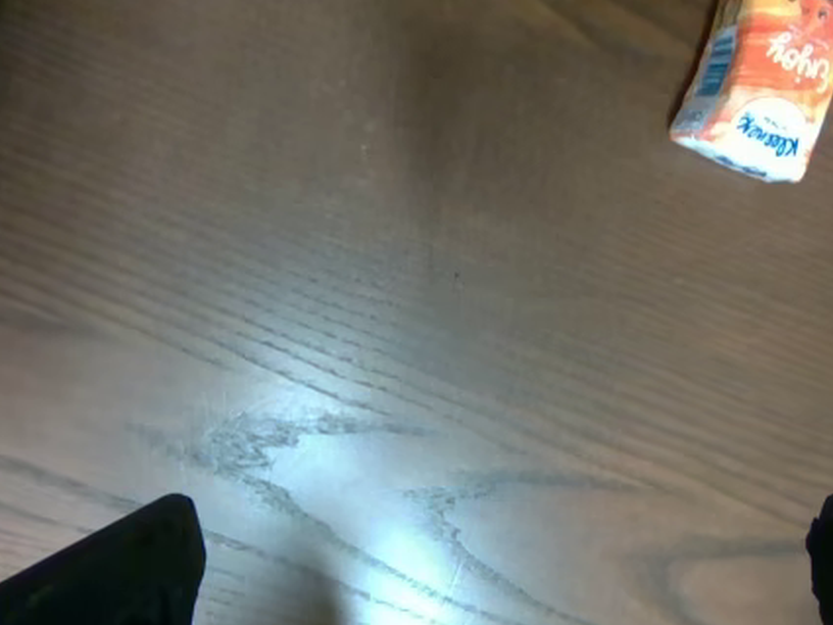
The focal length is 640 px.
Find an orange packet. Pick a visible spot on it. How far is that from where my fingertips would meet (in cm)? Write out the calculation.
Where the fingertips would meet: pixel (492, 532), depth ≈ 9.5 cm
Orange packet: pixel (751, 118), depth ≈ 25.1 cm
Forward = object depth - fingertip depth = 25.1 - 9.5 = 15.6 cm
Right of the fingertips ≈ 10.1 cm
Down from the fingertips ≈ -10.8 cm
Straight-line distance = √(forward² + right² + down²) = √(15.6² + 10.1² + (-10.8)²) = 21.5 cm
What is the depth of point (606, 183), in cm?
28.0
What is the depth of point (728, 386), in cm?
30.3
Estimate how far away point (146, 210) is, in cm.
25.2
